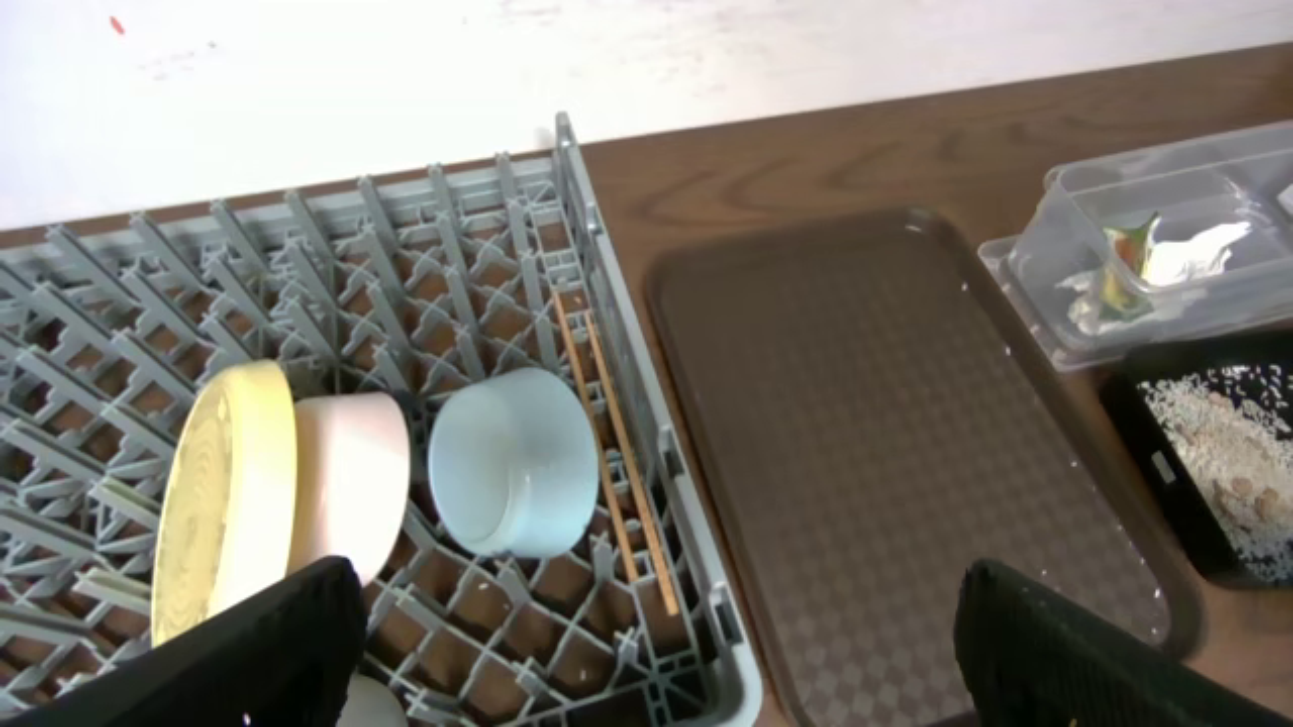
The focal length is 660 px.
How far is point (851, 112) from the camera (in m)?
0.703
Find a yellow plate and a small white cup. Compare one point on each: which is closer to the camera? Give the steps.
Yellow plate: at (231, 485), depth ≈ 29.9 cm
Small white cup: at (514, 443), depth ≈ 36.2 cm
Depths: 29.9 < 36.2
Closer to the camera: yellow plate
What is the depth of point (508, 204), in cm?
56.4
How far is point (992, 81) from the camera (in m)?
0.732
